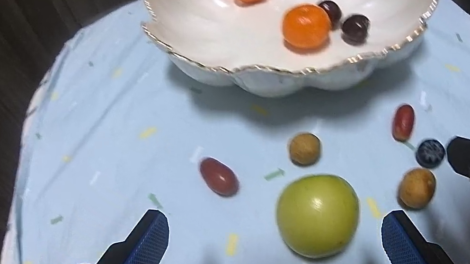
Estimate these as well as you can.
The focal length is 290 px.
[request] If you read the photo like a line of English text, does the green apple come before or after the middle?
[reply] after
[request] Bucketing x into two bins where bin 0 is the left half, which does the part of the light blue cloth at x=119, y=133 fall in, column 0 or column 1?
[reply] column 0
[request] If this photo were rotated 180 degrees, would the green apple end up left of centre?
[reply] yes
